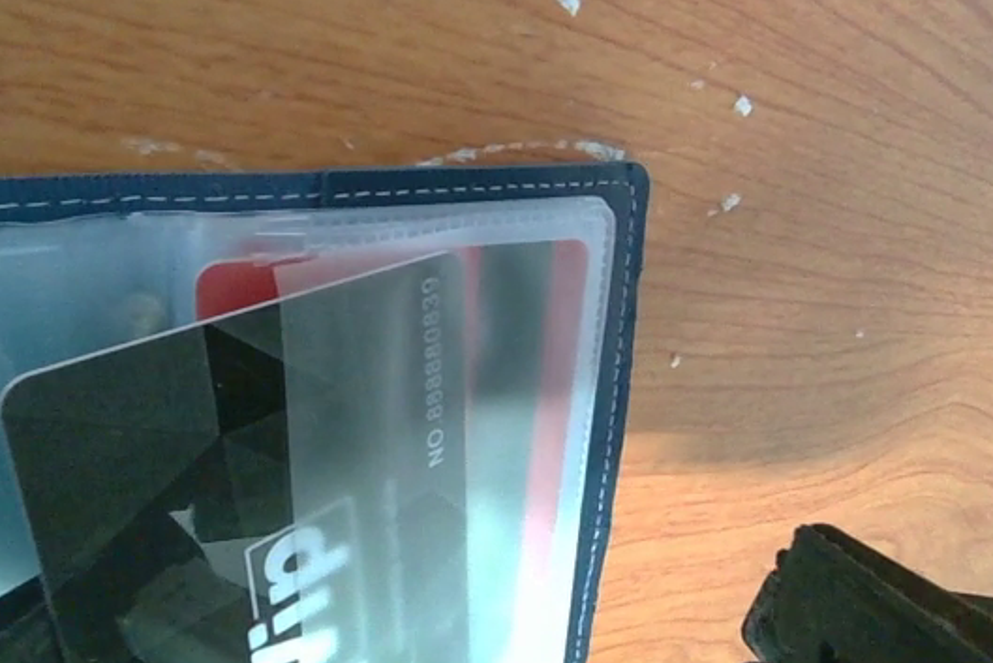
[request] gripper close to the dark grey VIP card located at (243, 479): should it move right or left to back off?
[reply] right
[request] Seen from the wrist camera, is moving the dark grey VIP card located at (243, 479) toward the card holder located at (4, 280) a move to the right or to the left?
[reply] left
